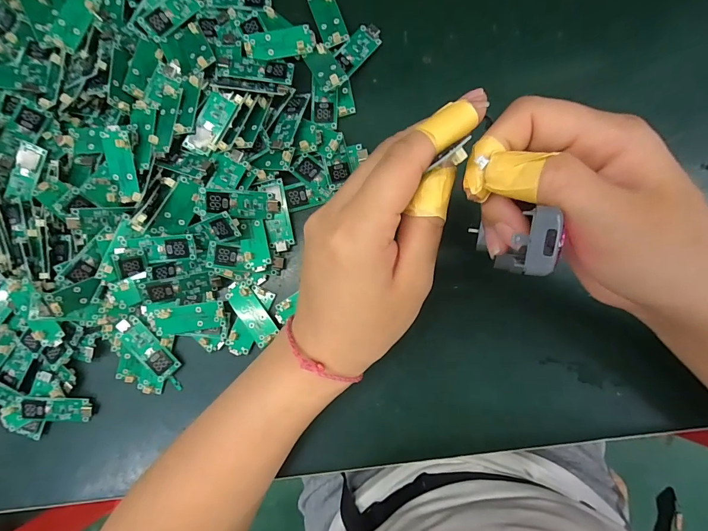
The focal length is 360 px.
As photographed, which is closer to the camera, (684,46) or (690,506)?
(684,46)

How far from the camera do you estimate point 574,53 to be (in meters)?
0.248

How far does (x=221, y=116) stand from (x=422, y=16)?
16.2 cm

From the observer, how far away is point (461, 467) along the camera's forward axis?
0.331 m

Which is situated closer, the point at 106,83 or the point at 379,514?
the point at 106,83

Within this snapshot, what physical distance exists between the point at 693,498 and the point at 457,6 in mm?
1199

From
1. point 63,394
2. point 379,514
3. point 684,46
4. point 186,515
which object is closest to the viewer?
point 186,515

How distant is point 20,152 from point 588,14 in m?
0.416

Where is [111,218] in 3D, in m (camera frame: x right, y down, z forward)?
(-0.167, -0.032, 0.248)

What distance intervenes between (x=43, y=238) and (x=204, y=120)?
14.0 centimetres

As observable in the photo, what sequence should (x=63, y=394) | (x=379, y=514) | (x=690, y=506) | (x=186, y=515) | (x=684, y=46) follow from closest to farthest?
(x=186, y=515) < (x=684, y=46) < (x=63, y=394) < (x=379, y=514) < (x=690, y=506)

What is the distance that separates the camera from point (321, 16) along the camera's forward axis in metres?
0.263

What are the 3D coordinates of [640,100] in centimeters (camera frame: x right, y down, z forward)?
(19.2, -11.1, 24.2)

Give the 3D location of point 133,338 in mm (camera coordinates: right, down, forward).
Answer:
(-159, 53, 260)

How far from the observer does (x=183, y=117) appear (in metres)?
0.249

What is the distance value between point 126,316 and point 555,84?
1.128ft

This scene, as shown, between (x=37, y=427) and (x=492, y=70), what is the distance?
424 mm

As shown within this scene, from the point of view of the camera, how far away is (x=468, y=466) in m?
0.331

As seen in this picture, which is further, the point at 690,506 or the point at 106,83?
the point at 690,506

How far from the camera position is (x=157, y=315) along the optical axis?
0.830 feet

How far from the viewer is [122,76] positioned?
254 millimetres

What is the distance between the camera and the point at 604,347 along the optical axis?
23.5 centimetres

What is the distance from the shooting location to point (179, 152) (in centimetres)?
25.3
